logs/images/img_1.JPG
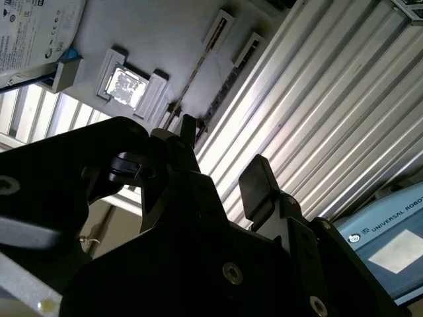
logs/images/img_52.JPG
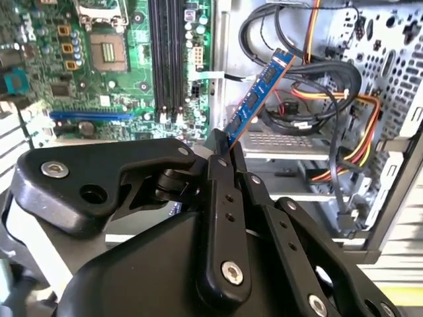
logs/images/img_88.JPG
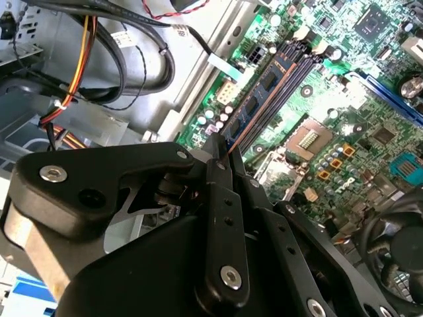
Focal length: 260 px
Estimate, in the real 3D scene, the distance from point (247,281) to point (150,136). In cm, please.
Around 22.0 cm.
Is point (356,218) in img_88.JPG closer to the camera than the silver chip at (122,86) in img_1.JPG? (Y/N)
N.
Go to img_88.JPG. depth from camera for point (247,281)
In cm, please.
Around 6.3 cm.
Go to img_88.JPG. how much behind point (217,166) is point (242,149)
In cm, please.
Around 15.3 cm.
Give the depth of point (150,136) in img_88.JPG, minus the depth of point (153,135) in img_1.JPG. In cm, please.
14.6 cm.
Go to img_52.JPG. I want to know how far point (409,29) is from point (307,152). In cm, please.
Around 12.1 cm.
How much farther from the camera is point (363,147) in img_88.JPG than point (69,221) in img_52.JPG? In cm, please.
22.0 cm.
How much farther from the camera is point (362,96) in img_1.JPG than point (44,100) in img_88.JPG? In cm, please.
8.8 cm.
